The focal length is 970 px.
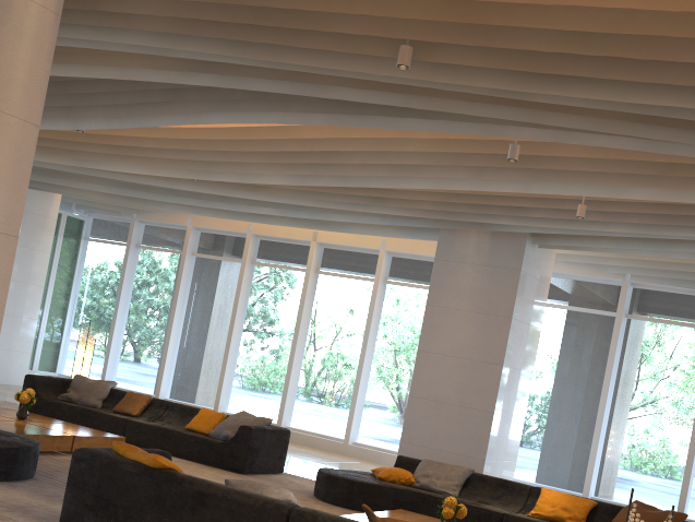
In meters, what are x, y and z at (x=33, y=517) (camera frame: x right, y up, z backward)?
(-2.27, -1.85, -6.95)

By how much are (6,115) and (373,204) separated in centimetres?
748

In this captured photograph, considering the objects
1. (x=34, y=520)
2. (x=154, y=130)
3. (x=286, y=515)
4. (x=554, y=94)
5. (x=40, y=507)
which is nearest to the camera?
(x=286, y=515)

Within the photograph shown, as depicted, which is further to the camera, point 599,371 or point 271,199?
point 599,371

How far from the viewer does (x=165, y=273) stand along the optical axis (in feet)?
61.5

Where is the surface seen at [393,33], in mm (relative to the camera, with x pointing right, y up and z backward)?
(304, 1472, -6501)

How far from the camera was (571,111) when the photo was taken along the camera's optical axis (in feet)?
23.1

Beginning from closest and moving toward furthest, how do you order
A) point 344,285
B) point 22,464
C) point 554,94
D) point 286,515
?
point 286,515
point 554,94
point 22,464
point 344,285

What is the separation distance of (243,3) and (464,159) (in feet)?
11.8

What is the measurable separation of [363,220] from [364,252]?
302cm

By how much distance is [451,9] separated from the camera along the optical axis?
624 centimetres

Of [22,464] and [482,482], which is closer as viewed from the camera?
[22,464]

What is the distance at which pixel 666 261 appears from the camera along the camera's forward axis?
13569mm

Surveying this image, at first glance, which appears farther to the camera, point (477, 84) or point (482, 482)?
point (482, 482)

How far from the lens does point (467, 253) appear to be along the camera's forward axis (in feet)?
42.2

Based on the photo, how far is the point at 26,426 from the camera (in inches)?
409

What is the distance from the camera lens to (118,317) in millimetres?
18898

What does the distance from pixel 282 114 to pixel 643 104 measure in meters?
3.47

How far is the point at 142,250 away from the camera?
1912 cm

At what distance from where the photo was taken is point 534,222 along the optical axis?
11314mm

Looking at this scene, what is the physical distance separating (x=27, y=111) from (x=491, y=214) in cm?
710

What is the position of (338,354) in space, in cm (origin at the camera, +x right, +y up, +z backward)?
(-15, -160, -1659)

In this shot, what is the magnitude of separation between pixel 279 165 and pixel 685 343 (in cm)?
652
